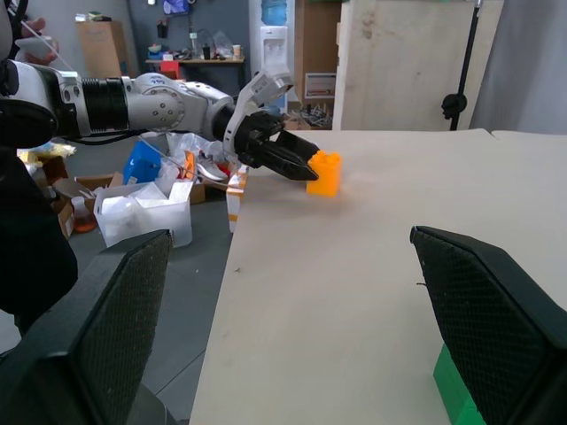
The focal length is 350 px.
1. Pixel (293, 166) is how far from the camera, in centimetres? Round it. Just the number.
37
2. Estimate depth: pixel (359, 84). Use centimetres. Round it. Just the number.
101
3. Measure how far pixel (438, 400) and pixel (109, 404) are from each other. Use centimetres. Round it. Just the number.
17
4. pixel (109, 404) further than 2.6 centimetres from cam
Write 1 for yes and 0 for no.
1
